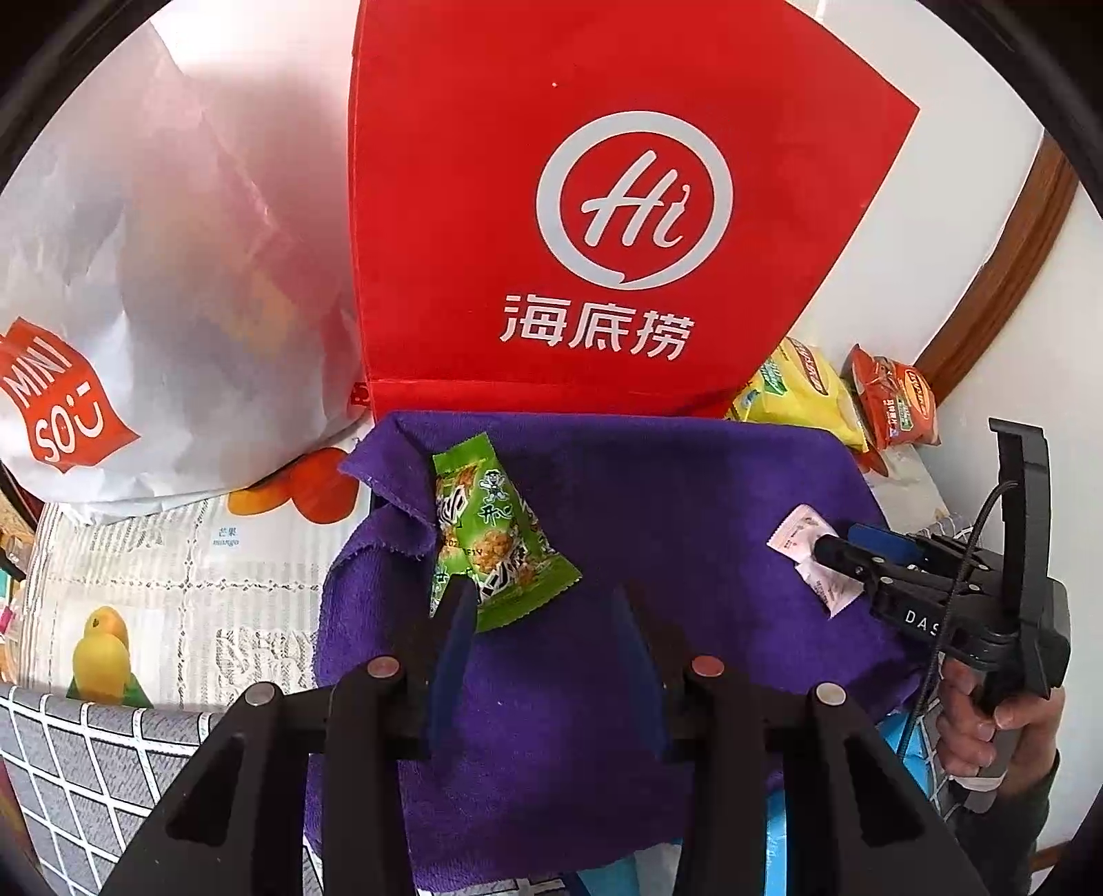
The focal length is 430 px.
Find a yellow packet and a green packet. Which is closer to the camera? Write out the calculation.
Yellow packet: pixel (798, 390), depth ≈ 29.1 cm
Green packet: pixel (491, 536), depth ≈ 16.5 cm
Comparison: 16.5 < 29.1
Closer: green packet
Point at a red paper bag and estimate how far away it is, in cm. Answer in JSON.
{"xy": [603, 203], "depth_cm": 13.9}
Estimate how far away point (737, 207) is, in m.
0.140
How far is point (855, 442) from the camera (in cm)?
31.8
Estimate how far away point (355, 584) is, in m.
0.151
